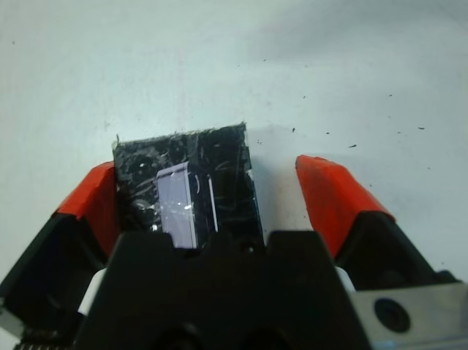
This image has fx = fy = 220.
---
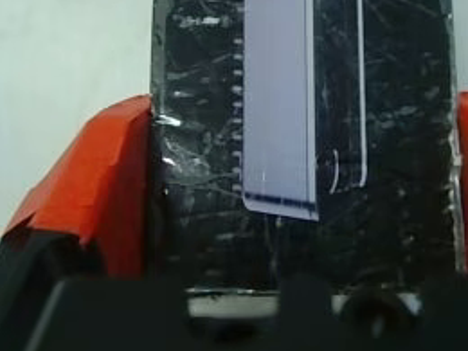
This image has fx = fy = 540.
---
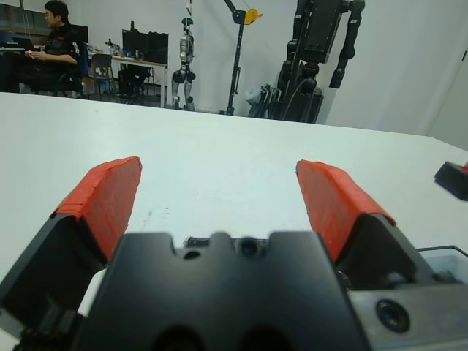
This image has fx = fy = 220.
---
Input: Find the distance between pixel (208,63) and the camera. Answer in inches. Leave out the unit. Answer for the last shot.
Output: 113.6
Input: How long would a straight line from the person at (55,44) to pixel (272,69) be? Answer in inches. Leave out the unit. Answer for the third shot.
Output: 96.4
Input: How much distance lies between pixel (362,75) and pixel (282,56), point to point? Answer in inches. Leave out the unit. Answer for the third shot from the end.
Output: 2.1
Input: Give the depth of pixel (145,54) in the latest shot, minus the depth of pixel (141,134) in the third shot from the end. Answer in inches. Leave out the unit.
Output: 115.6
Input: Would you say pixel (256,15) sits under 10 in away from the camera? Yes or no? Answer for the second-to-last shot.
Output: Yes.
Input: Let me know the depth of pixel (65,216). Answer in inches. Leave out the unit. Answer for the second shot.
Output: 3.5
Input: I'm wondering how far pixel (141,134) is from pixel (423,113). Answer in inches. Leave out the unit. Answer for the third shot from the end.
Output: 7.5
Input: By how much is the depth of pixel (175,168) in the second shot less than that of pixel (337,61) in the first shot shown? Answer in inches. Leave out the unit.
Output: 1.4
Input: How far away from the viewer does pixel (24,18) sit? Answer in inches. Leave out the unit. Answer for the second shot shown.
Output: 7.6
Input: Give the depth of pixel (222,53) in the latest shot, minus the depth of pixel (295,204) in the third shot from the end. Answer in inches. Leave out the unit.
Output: 105.3
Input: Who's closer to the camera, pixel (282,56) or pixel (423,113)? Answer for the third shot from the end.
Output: pixel (423,113)
